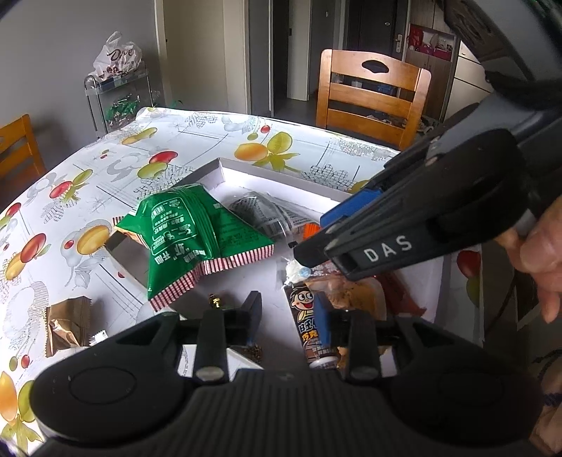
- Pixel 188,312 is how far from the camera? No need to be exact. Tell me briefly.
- 21 cm.
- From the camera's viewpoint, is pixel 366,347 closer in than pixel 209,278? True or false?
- True
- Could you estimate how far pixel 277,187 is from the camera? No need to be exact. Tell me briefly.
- Maybe 31 cm.
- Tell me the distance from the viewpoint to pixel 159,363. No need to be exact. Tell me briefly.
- Estimated at 6 cm.
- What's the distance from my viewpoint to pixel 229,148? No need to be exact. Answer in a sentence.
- It's roughly 43 cm from the lens.
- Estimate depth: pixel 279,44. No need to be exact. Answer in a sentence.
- That's 244 cm.
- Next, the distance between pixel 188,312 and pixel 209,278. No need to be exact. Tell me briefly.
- Looks like 4 cm.
